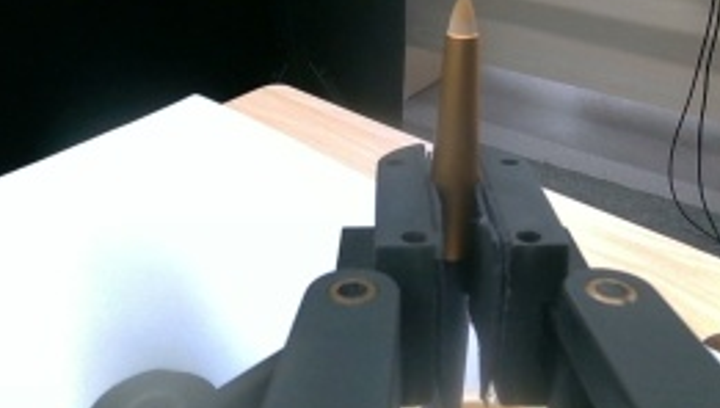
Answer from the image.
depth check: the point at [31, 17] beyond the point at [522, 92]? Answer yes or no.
No
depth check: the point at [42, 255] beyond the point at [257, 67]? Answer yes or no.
No
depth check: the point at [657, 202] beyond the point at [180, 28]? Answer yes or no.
Yes
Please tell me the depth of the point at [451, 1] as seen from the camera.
1.64 m
